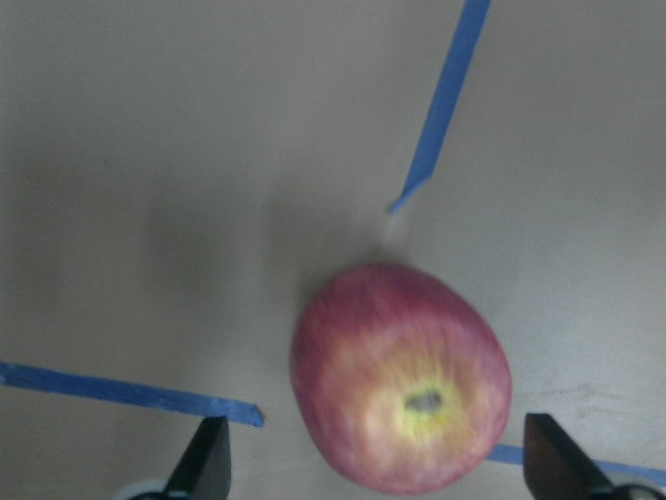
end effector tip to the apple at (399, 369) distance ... 2 cm
